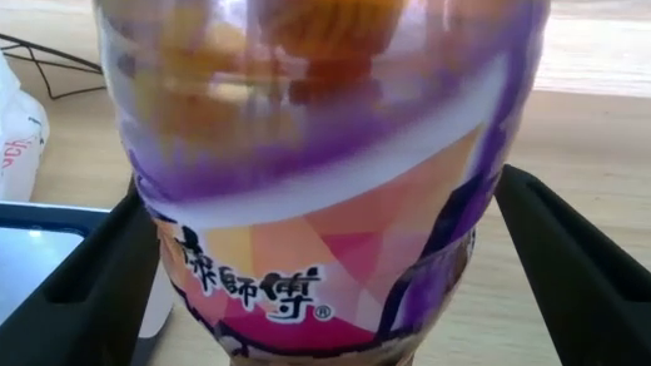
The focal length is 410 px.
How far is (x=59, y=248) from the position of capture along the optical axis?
16.6cm

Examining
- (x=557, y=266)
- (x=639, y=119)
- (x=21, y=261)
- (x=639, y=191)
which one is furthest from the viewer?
(x=639, y=119)

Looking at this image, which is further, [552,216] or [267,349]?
[552,216]

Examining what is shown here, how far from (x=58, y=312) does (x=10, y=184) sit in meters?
0.268

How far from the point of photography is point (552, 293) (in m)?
0.095

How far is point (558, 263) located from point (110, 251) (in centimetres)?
9.8

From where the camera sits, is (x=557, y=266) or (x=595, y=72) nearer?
(x=557, y=266)

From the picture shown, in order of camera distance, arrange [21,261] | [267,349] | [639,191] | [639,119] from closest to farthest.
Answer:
[267,349], [21,261], [639,191], [639,119]

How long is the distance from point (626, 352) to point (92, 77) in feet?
1.752

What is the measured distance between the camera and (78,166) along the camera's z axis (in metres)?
0.343

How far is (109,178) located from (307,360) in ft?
1.043

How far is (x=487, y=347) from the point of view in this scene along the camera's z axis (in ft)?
0.681

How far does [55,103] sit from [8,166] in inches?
6.82

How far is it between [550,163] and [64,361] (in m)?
0.369

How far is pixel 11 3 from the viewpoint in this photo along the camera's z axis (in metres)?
0.477

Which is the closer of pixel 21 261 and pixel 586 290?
pixel 586 290

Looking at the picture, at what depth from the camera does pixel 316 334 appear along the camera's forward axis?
0.202 feet

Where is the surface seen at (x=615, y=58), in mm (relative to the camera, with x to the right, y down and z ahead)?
(282, -121, 414)

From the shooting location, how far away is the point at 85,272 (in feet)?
0.259

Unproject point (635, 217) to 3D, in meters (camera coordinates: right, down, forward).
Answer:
(0.216, 0.024, 0.294)

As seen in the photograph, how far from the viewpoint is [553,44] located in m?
0.412

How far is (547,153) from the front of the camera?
36.2cm

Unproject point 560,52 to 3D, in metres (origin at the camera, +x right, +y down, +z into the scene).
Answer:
(0.230, -0.129, 0.416)
